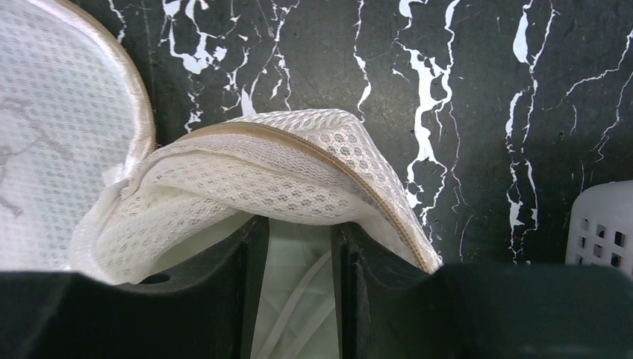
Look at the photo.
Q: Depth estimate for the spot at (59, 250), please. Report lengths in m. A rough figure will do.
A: 0.17
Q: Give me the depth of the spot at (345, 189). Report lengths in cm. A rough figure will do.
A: 12
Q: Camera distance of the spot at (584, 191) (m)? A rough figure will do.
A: 0.18
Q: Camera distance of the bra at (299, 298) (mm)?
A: 184
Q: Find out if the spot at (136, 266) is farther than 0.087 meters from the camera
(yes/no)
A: Yes.
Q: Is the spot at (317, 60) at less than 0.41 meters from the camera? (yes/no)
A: Yes.
